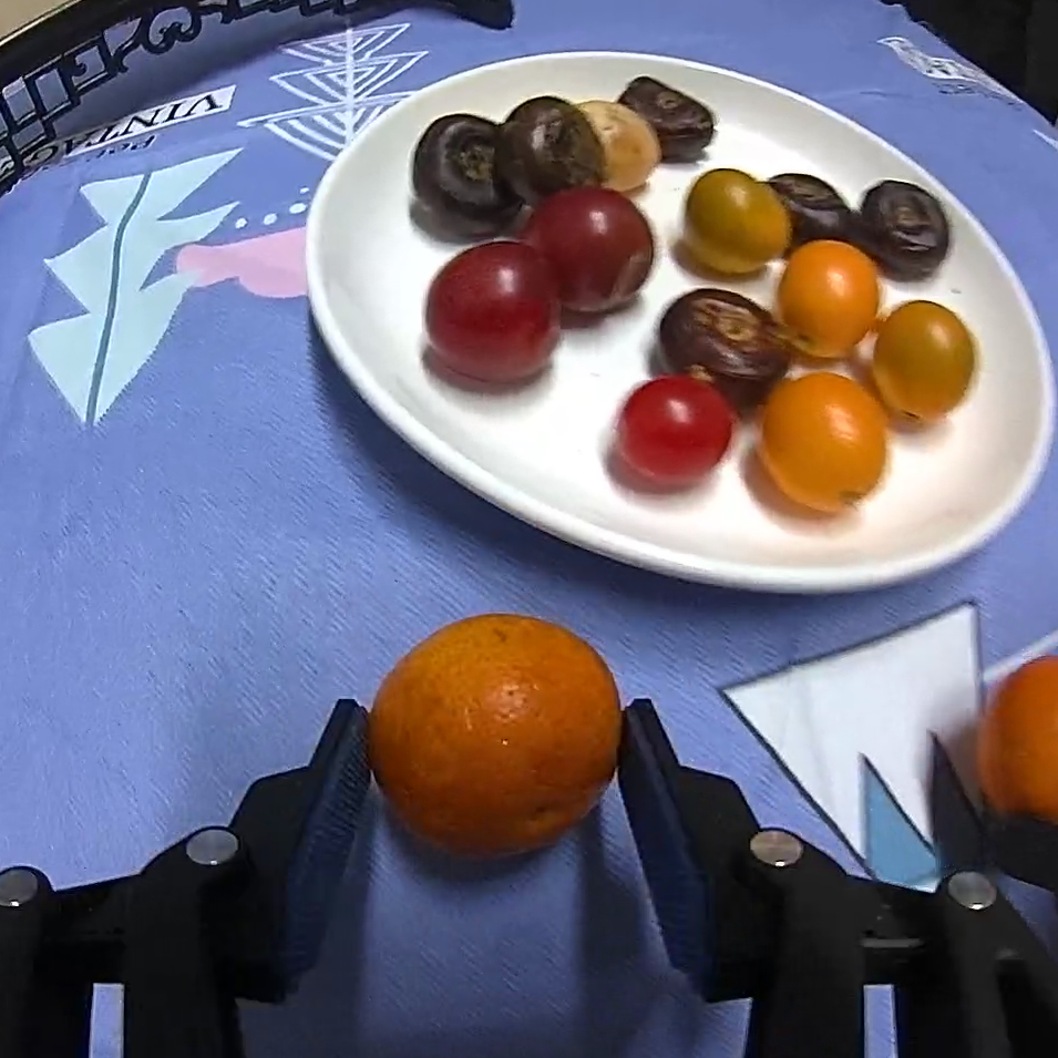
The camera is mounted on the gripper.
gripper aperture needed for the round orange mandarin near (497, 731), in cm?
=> approximately 4.3 centimetres
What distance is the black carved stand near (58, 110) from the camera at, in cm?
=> approximately 26.5 centimetres
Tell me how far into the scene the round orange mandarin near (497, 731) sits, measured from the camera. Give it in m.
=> approximately 0.102 metres
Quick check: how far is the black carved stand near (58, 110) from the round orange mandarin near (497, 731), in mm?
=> approximately 403 millimetres
